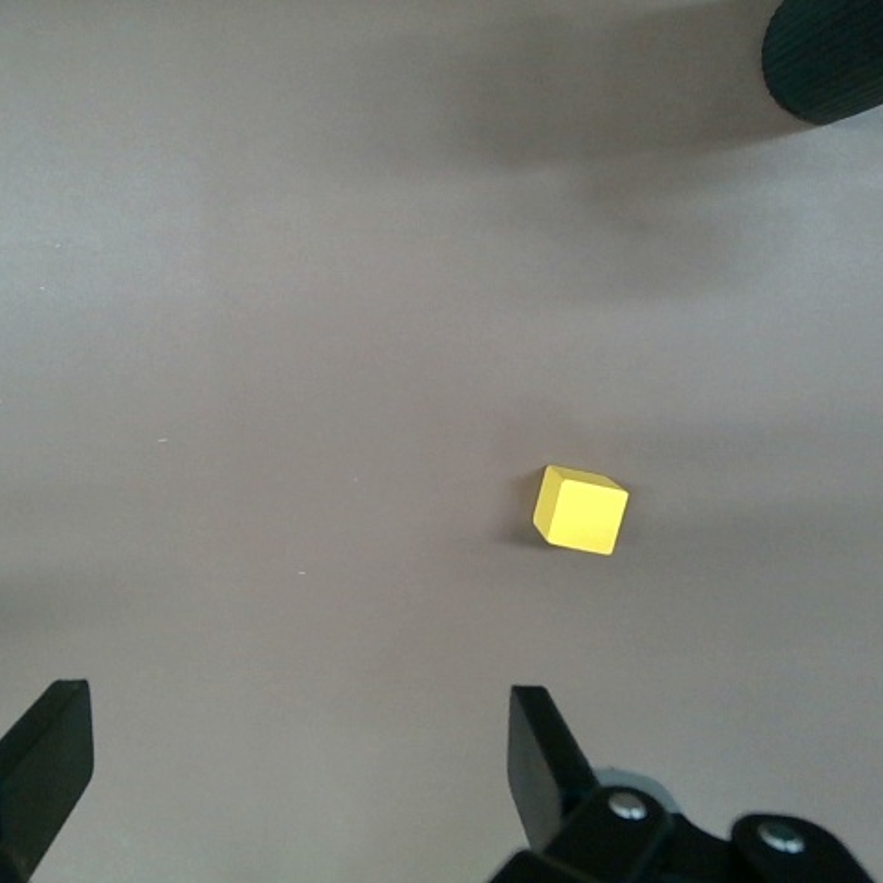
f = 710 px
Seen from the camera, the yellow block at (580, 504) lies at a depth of 511 millimetres.
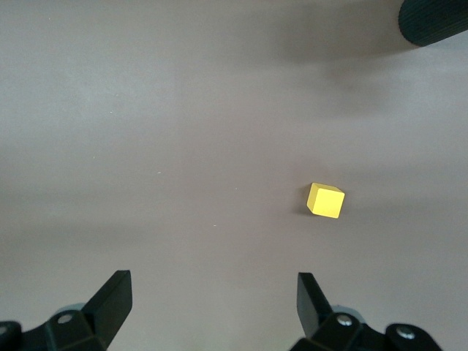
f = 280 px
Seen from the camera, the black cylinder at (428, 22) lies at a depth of 420 millimetres.
